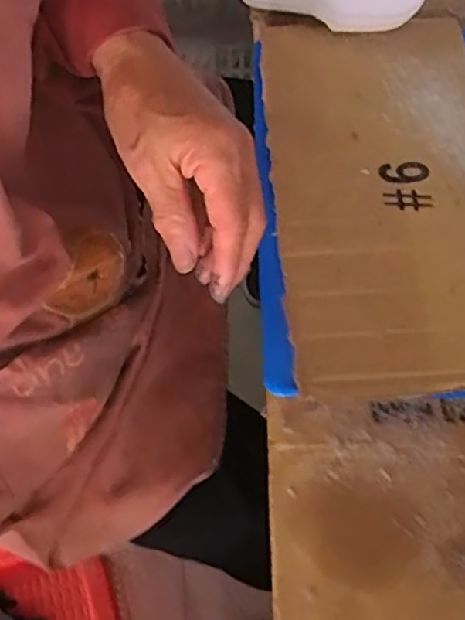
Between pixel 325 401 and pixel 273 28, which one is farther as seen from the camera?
pixel 273 28

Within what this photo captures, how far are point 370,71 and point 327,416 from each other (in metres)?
0.267

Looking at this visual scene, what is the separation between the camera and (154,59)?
339 mm

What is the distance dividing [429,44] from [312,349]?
26.6 cm

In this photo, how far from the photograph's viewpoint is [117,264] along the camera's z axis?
1.439 feet

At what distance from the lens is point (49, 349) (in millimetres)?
412

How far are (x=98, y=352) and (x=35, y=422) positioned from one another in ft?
0.212

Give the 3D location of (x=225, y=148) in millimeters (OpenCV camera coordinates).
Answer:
(-4, -85, 326)

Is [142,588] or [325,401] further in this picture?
[142,588]

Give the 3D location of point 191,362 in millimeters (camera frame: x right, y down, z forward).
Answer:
(-34, 43, 510)

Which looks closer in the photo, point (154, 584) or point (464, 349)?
point (464, 349)

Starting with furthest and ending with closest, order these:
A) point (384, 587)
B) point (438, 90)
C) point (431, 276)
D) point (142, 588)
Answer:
1. point (142, 588)
2. point (438, 90)
3. point (431, 276)
4. point (384, 587)

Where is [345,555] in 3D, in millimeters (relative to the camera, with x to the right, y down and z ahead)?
(70, 152, 394)

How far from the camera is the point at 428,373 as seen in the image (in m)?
0.414

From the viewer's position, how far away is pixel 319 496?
1.321 ft

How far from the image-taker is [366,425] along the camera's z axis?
413 mm

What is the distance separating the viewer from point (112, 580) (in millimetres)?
968

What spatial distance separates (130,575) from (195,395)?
596 millimetres

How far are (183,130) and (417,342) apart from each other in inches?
8.26

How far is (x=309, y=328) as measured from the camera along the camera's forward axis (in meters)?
0.420

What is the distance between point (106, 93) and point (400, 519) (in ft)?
1.024

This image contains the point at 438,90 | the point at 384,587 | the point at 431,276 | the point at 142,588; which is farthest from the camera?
the point at 142,588

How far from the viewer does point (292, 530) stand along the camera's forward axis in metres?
0.399
